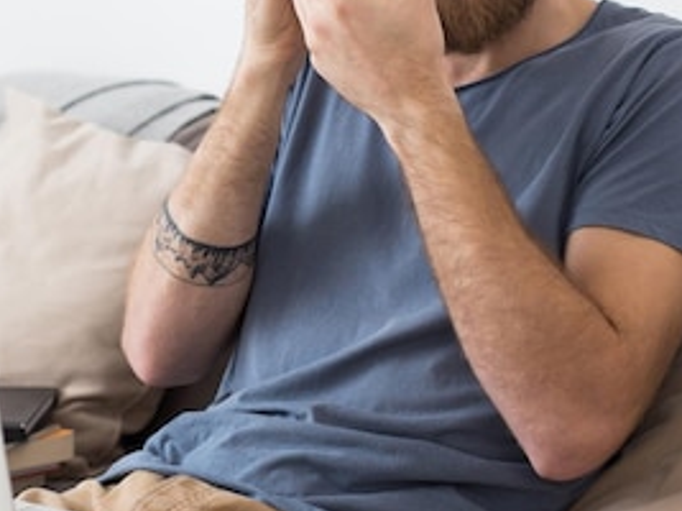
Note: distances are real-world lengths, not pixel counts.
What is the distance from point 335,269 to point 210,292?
12 centimetres

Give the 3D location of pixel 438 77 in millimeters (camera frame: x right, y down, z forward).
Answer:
(77, -141, 1689)

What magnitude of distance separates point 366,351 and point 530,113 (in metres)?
0.24

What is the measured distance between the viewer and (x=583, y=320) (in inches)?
63.6

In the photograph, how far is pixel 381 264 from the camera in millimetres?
1808

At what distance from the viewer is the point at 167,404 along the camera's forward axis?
7.74 feet

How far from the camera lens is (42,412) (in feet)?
7.00

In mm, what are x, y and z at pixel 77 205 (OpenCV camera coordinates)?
(-289, -55, 2324)

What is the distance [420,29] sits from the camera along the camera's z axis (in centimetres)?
170

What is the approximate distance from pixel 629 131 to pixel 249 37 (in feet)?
1.15

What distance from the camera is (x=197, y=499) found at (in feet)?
5.53

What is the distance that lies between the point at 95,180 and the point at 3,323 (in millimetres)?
189

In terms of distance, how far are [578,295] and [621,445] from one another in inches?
7.2

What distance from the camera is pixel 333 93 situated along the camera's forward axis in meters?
1.92

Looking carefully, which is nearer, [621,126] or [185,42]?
[621,126]

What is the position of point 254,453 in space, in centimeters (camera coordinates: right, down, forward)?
(-7, 16, 175)

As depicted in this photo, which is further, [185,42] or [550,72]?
[185,42]

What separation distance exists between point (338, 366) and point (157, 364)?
0.25m

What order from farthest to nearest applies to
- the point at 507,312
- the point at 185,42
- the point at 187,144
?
1. the point at 185,42
2. the point at 187,144
3. the point at 507,312

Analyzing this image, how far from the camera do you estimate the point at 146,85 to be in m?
2.62

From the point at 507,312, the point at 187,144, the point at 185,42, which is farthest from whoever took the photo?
the point at 185,42

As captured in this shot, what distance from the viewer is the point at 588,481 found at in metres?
1.80

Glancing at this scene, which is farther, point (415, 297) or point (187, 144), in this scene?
point (187, 144)
